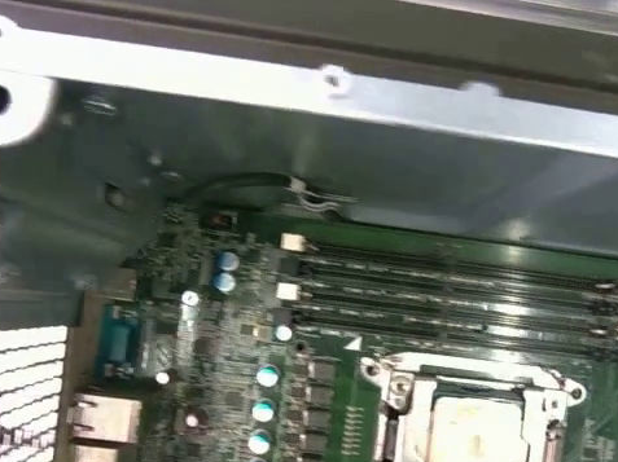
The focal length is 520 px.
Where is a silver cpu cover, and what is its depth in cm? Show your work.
Location: (472, 445)
Edges: (379, 433), (560, 454)
Size in pixels = sqrt((560 - 379)**2 + (454 - 433)**2) = 182 px
Physical size ~ 8.1 cm
Distance from the camera = focal length * physical size / size in pixels = 520 * 8.1 / 182 = 23.1 cm
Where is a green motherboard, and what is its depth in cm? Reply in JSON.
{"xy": [262, 312], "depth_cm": 22.5}
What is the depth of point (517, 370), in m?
0.229
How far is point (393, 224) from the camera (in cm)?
22.2
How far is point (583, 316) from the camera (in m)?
0.230
